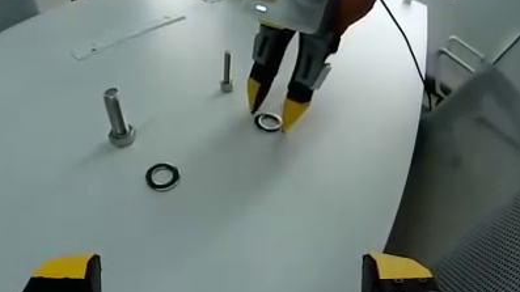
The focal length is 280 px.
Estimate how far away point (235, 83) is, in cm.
41.1
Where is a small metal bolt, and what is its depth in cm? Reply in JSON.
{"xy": [227, 85], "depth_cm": 38.8}
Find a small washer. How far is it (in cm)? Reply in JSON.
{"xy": [165, 185], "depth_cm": 26.5}
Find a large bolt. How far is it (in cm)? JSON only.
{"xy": [122, 135], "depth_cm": 30.2}
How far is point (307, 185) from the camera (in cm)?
27.1
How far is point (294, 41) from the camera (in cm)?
56.0
